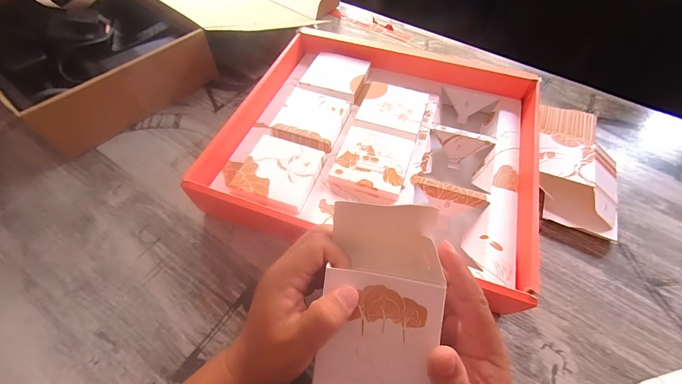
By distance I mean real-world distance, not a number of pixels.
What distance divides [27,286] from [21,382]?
0.101 metres

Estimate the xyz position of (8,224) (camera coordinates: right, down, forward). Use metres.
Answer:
(-0.414, 0.041, 0.383)

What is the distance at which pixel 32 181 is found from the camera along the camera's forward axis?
1.361 feet

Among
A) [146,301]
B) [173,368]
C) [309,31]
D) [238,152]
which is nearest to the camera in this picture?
[173,368]

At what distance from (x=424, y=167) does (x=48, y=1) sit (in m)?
0.680

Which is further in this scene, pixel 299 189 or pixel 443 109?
pixel 443 109

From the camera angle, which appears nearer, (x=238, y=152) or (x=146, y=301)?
(x=146, y=301)

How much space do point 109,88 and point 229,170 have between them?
220 mm

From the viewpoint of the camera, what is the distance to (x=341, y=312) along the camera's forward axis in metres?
0.208

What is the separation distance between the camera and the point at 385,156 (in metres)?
0.376

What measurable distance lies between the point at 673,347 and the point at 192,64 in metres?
0.710

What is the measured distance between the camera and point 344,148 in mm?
382

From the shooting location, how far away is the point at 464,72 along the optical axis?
48.2 cm

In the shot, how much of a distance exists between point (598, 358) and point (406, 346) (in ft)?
0.777

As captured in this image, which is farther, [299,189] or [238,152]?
[238,152]

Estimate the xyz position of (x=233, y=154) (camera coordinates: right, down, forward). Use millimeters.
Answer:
(-139, -49, 398)

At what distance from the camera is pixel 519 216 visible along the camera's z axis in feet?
1.116

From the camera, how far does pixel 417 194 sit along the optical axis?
1.220ft

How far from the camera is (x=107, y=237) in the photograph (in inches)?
14.68

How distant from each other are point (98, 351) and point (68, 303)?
6.8 centimetres

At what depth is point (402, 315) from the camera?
217 mm

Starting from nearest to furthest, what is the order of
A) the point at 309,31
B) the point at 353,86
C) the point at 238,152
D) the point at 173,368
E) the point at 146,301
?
the point at 173,368
the point at 146,301
the point at 238,152
the point at 353,86
the point at 309,31

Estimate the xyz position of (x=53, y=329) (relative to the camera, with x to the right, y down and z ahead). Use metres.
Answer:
(-0.297, 0.142, 0.317)
